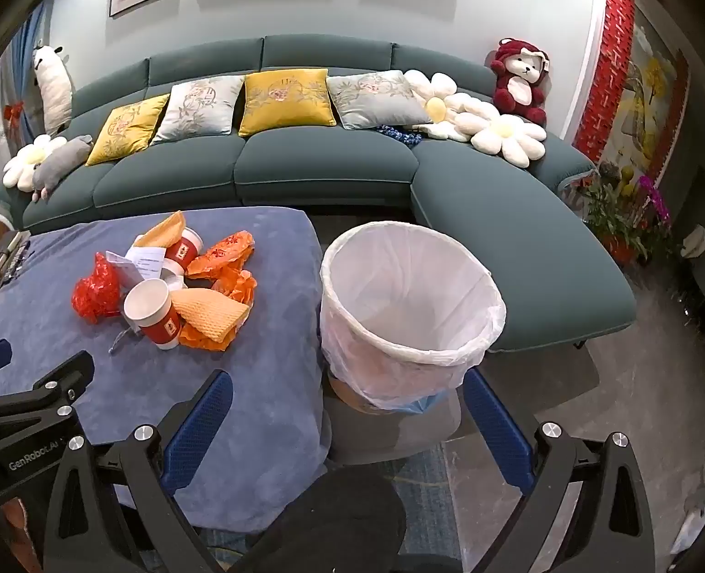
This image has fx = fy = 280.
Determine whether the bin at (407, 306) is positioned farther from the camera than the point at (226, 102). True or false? False
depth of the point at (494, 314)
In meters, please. Around 0.322 meters
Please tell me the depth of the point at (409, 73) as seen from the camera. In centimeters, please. Around 117.5 centimeters
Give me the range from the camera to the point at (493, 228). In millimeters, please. Around 705 millimeters
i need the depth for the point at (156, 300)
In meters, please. Around 0.287 meters
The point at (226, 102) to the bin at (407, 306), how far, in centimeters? Around 123.2 centimeters
